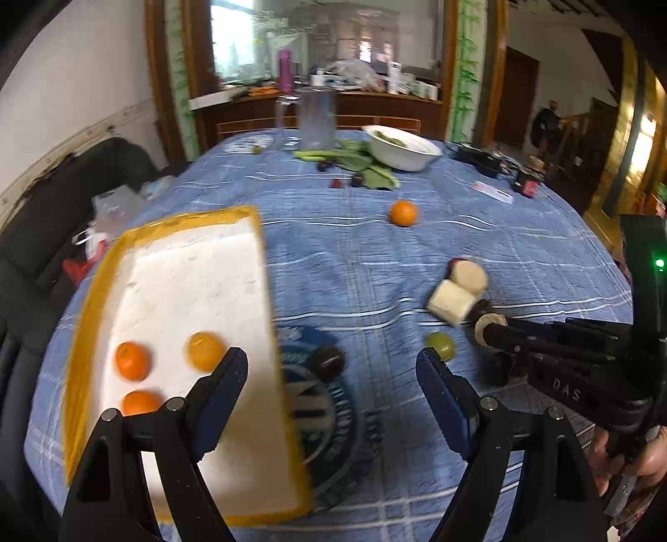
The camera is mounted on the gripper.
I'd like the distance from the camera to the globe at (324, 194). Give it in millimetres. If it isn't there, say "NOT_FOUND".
NOT_FOUND
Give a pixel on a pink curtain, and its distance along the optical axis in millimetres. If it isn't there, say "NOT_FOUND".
NOT_FOUND
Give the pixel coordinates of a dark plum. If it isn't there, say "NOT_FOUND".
(325, 361)
